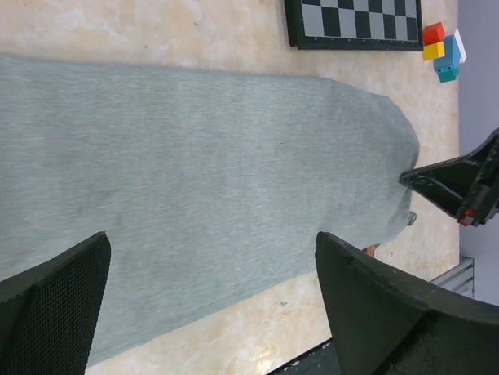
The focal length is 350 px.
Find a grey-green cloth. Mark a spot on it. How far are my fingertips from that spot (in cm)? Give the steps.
Where the fingertips would meet: pixel (212, 242), depth ≈ 14.9 cm
Grey-green cloth: pixel (213, 163), depth ≈ 36.6 cm
Forward = object depth - fingertip depth = 36.6 - 14.9 = 21.7 cm
Right of the fingertips ≈ 0.0 cm
Down from the fingertips ≈ -5.3 cm
Total distance = √(forward² + right² + down²) = √(21.7² + 0.0² + (-5.3)²) = 22.3 cm
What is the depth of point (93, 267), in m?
0.127
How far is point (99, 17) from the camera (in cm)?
29.2
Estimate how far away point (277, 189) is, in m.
0.422
